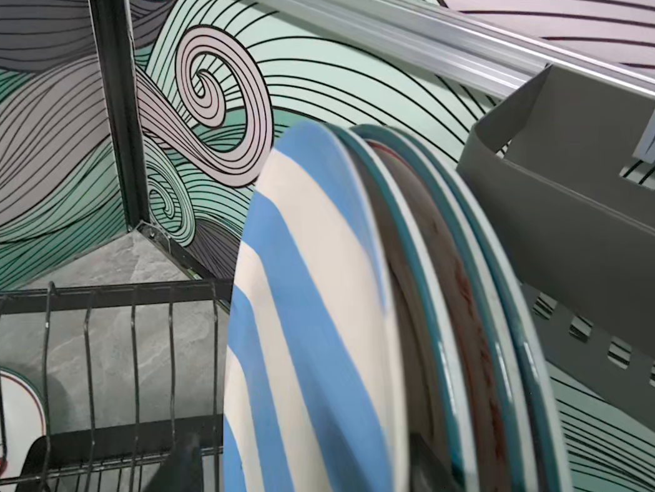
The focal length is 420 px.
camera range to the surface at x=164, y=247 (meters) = 0.637
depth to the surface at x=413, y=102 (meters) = 0.326
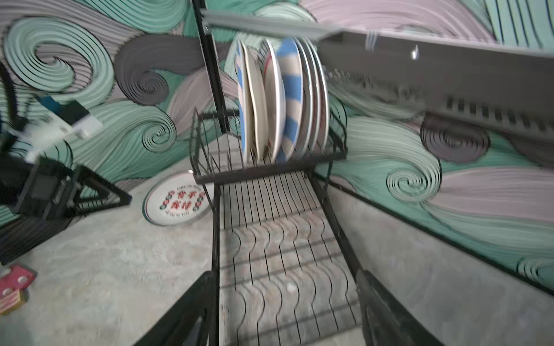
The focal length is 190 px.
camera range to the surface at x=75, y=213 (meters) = 0.236
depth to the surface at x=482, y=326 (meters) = 0.366
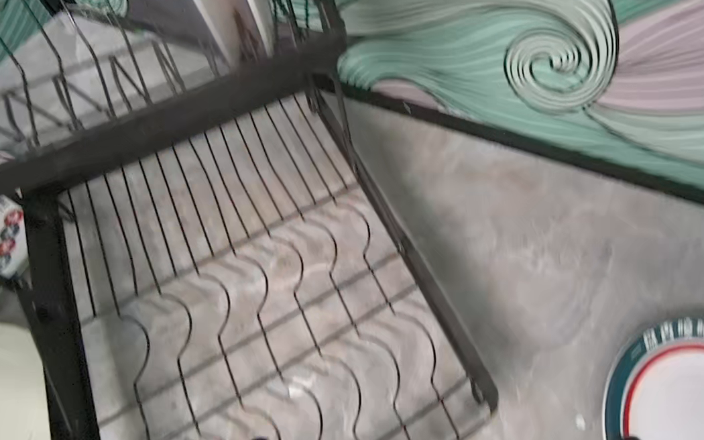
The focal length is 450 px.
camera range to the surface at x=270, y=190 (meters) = 0.513
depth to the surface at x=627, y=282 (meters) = 0.405
